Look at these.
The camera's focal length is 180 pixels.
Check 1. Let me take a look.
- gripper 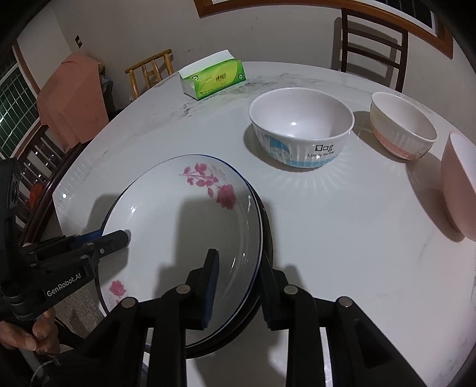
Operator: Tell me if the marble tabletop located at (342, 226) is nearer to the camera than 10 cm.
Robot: Nope.
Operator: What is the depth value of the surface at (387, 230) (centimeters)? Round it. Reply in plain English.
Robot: The distance between the camera and the surface at (387, 230) comes out to 14 cm.
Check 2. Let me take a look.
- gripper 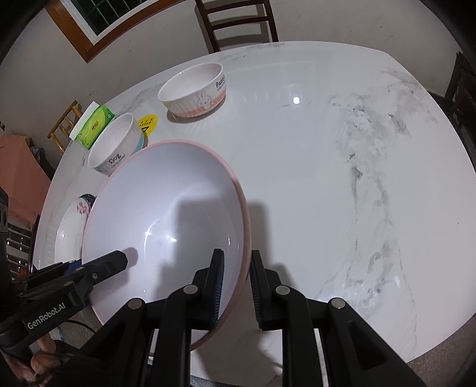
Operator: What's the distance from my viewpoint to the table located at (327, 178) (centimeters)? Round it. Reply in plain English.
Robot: As far as I can tell, the table located at (327, 178) is 18 cm from the camera.
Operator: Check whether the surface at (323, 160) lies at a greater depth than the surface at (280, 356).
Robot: Yep.
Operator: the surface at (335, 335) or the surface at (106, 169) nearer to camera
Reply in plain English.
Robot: From the camera's viewpoint, the closer of the surface at (335, 335) and the surface at (106, 169) is the surface at (335, 335).
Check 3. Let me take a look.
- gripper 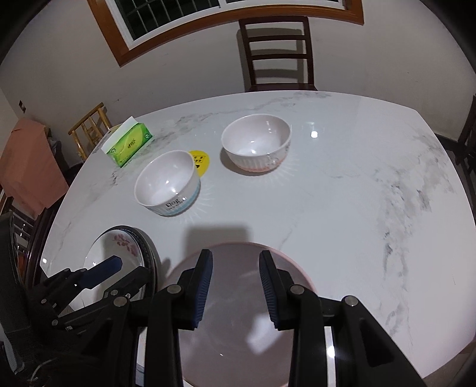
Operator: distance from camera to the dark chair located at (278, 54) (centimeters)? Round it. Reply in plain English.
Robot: From where the picture was taken, the dark chair located at (278, 54) is about 66 cm away.
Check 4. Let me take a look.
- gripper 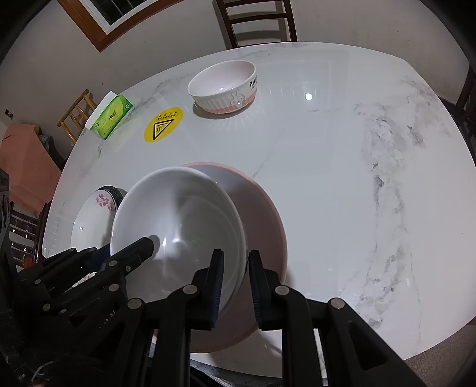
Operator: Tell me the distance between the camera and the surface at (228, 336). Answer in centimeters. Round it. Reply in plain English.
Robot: From where the picture was taken, the surface at (228, 336) is about 10 cm away.
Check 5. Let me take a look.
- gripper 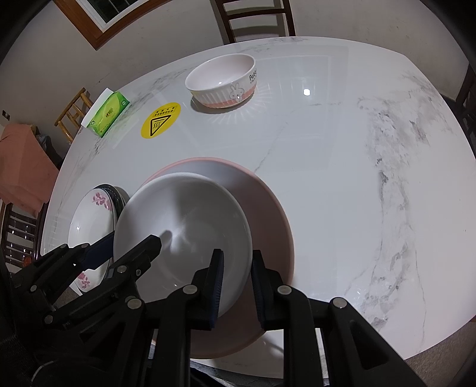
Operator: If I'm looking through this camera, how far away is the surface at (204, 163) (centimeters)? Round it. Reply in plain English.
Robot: In camera coordinates, the surface at (204, 163) has a depth of 13 cm.
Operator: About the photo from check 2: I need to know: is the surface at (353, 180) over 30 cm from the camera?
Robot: Nope.
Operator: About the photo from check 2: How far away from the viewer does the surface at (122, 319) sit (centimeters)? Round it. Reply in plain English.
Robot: The distance from the camera to the surface at (122, 319) is 5 cm.
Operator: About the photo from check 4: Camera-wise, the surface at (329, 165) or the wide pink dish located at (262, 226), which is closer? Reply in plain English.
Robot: Of the surface at (329, 165) and the wide pink dish located at (262, 226), the one in front from the camera's view is the wide pink dish located at (262, 226).
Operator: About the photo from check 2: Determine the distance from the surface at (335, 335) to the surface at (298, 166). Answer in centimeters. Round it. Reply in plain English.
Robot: The real-world distance between the surface at (335, 335) and the surface at (298, 166) is approximately 18 cm.
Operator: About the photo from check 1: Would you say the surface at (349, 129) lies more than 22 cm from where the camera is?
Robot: Nope.
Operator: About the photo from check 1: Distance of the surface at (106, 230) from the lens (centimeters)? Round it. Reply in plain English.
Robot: The scene depth at the surface at (106, 230) is 17 cm.
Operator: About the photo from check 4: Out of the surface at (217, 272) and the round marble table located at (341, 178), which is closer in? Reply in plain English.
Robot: Of the surface at (217, 272) and the round marble table located at (341, 178), the lower depth value goes to the surface at (217, 272).
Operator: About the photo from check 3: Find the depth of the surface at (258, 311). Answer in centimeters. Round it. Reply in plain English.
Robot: Relative to the camera, the surface at (258, 311) sits at a depth of 19 cm.
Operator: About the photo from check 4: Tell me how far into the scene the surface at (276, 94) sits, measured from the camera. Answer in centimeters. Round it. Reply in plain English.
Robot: Along the camera's viewing axis, the surface at (276, 94) is 27 cm out.
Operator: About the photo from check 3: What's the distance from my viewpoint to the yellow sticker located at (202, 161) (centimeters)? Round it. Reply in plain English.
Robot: The distance between the camera and the yellow sticker located at (202, 161) comes out to 36 cm.
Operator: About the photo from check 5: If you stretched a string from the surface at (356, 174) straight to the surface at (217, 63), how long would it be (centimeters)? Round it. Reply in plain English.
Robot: Taking depth into account, the surface at (356, 174) and the surface at (217, 63) are 28 cm apart.
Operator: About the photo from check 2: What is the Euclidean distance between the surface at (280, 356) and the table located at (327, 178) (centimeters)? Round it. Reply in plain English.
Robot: The distance of the surface at (280, 356) from the table located at (327, 178) is about 19 cm.
